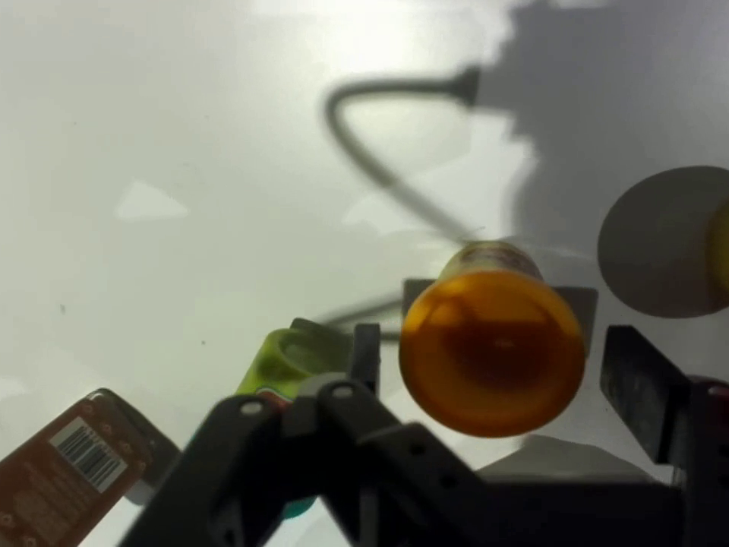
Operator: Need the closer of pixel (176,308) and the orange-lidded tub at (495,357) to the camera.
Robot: The orange-lidded tub at (495,357) is closest.
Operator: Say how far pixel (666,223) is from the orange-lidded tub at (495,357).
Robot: About 82 mm, straight-line.
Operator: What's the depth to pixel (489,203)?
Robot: I'd say 194 mm.
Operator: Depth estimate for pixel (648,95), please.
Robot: Around 171 mm.
